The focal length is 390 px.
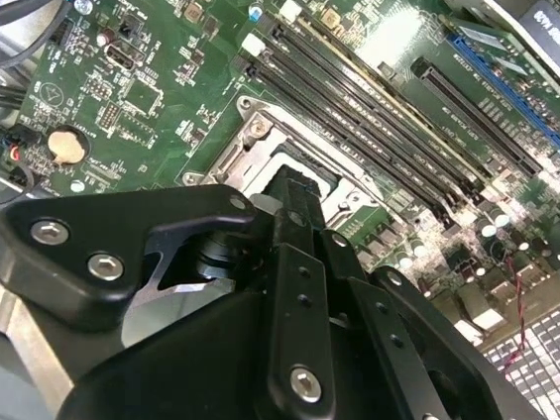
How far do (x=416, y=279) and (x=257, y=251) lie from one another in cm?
18.9

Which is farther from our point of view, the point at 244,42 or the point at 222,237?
the point at 244,42

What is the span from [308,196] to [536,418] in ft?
0.309

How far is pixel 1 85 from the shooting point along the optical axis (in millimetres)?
216

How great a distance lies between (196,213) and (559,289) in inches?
9.40

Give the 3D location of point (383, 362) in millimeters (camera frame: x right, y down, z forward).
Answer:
(20, 30, 78)

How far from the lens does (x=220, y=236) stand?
0.360 ft

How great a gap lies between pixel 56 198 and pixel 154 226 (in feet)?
0.068

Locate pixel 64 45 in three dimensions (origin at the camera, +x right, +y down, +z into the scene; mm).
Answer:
(-108, -83, 192)

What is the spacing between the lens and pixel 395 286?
11.8 centimetres

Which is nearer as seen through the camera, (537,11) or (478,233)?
(537,11)

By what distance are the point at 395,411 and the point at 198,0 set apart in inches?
7.26

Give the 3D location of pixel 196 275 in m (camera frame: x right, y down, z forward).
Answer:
(-0.024, 0.019, 0.111)

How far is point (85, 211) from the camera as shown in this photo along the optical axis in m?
0.081

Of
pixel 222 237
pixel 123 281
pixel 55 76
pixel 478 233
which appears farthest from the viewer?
pixel 478 233

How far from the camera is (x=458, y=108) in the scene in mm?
201

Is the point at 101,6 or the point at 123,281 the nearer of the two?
the point at 123,281

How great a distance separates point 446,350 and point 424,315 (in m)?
0.012

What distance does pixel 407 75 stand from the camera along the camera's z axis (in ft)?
0.654

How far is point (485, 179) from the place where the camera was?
208 millimetres

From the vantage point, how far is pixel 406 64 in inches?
7.75

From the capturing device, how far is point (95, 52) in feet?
0.637

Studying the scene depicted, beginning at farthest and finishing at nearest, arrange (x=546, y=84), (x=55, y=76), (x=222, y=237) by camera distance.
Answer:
(x=55, y=76) > (x=546, y=84) > (x=222, y=237)
